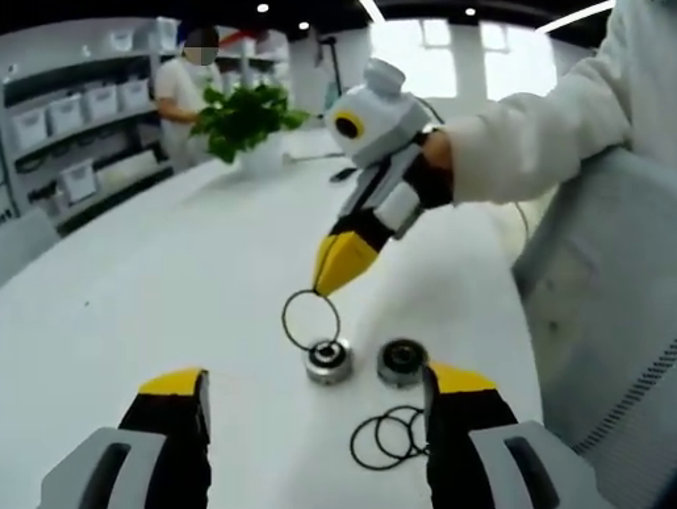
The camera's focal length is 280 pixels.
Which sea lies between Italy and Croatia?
The Adriatic Sea lies between Italy and Croatia.
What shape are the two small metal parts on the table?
Short round cylinders
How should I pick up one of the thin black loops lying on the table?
Pinch one edge of a single loop gently and lift it slowly so the others don't come along.
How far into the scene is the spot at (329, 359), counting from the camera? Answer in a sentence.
The depth is 0.214 metres.
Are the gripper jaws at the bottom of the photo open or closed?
Open
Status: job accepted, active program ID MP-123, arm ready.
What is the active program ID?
MP-123
